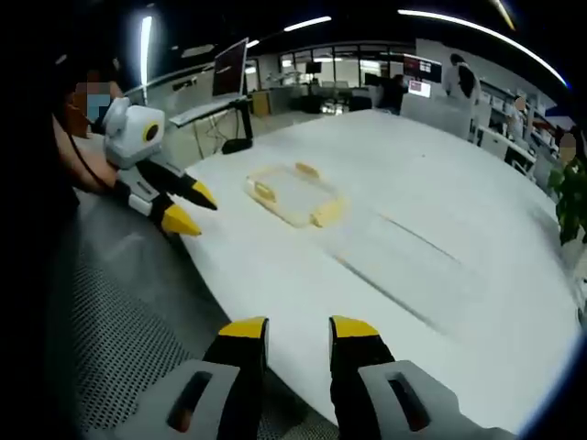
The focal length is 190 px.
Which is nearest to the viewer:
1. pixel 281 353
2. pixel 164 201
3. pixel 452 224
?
pixel 281 353

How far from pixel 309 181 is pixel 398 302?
0.27 metres

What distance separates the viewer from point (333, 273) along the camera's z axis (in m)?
0.22

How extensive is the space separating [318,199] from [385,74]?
18.309ft

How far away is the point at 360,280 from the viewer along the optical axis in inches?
8.22

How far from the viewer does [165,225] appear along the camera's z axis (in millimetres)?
188

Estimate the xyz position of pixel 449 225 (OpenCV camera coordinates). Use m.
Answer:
(0.259, -0.001, 0.253)

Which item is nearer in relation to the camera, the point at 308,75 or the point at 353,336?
the point at 353,336

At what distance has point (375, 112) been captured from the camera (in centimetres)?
95.7

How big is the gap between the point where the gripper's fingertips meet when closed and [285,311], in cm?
7.5

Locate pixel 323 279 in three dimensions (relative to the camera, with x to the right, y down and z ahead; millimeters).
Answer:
(31, 61, 215)

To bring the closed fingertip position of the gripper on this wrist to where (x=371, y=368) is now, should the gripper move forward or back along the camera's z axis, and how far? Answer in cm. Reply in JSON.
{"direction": "back", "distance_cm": 7.2}

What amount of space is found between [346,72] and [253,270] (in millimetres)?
5884

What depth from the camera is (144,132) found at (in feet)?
0.51

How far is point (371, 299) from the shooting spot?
0.19 metres

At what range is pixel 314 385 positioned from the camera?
131mm

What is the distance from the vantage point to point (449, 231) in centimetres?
24.3

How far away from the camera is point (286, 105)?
4267 mm

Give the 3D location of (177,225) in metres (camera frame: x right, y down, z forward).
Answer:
(-0.134, 0.001, 0.191)

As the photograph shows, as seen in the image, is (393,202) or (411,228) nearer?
(411,228)

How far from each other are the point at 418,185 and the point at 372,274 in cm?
25.1

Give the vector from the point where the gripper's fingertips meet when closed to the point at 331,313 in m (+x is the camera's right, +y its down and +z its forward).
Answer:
(0.026, 0.036, 0.056)

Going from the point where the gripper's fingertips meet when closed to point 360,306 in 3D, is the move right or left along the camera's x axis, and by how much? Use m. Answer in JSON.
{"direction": "right", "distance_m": 0.058}

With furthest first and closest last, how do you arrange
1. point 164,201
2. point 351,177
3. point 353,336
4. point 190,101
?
point 190,101
point 351,177
point 164,201
point 353,336

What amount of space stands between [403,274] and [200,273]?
0.26 meters

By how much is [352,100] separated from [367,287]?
410.9cm
